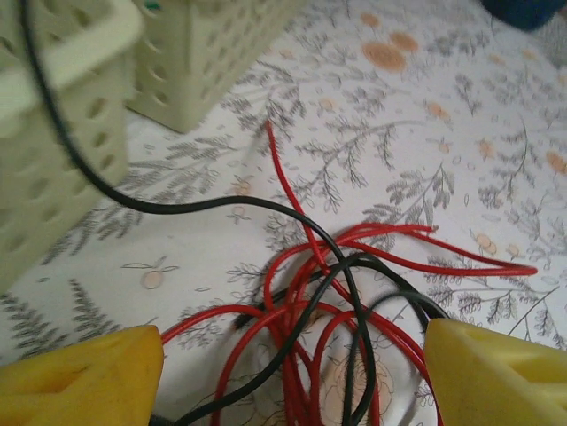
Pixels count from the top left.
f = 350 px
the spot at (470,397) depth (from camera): 0.071 metres
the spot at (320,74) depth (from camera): 0.253 metres
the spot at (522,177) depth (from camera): 0.248 metres
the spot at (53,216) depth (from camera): 0.130 metres
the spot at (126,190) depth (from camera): 0.164 metres
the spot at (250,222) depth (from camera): 0.172 metres
